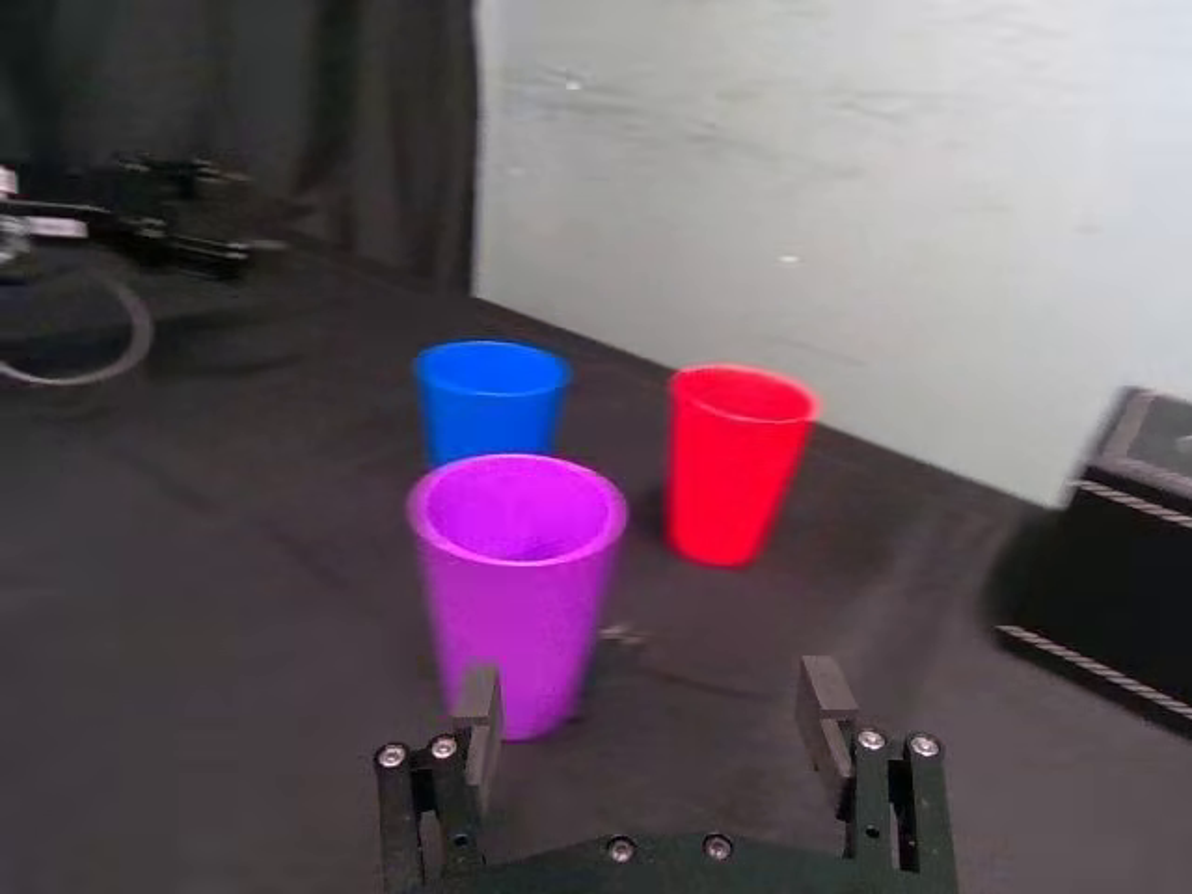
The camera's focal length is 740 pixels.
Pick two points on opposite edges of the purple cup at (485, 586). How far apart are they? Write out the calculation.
Real size ~ 5.6 cm
Endpoints: (422, 570), (598, 616)
Apparent size = sqrt((598 - 422)**2 + (616 - 570)**2) = 182 px
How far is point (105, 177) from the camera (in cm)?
41.0
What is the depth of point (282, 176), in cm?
88.2
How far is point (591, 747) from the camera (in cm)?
24.9
